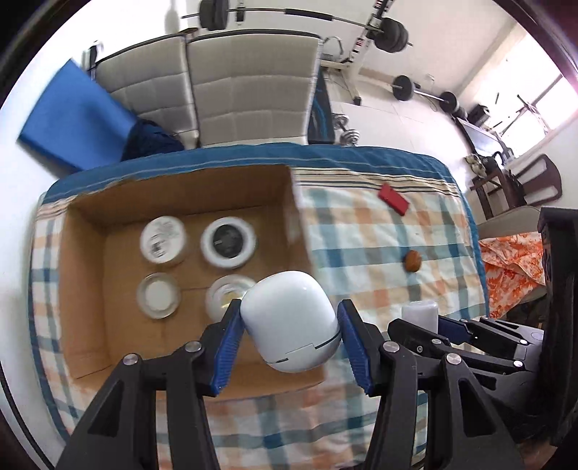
the surface at 168,344 camera range (cm) ... 26.5
the surface at 292,287 camera range (cm) ... 10.3
the surface at 185,332 camera range (cm) ... 27.5
